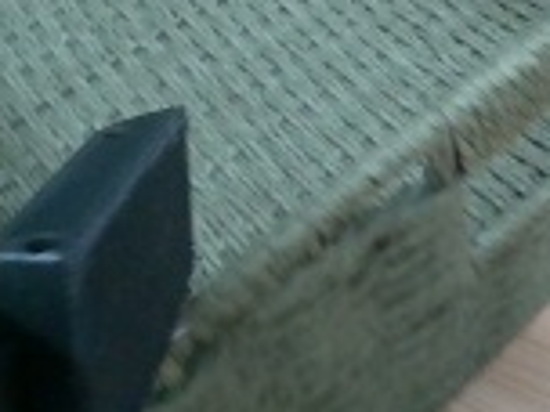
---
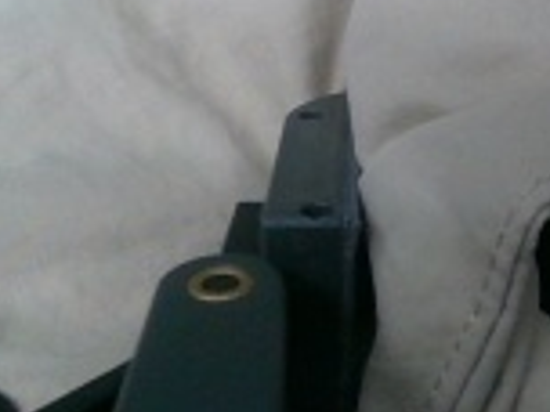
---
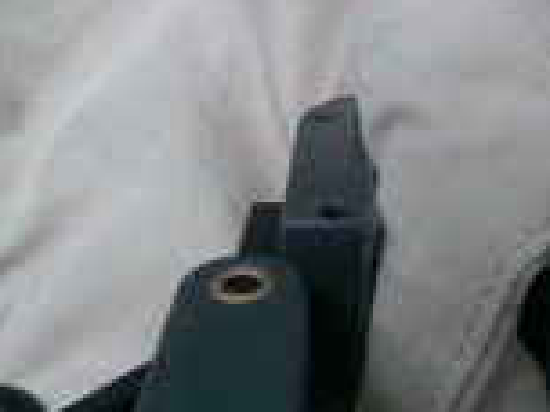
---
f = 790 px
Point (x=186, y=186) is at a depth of 120 millimetres.
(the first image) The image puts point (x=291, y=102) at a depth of 287 millimetres.
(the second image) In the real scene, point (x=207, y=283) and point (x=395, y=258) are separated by 18 millimetres, point to point.
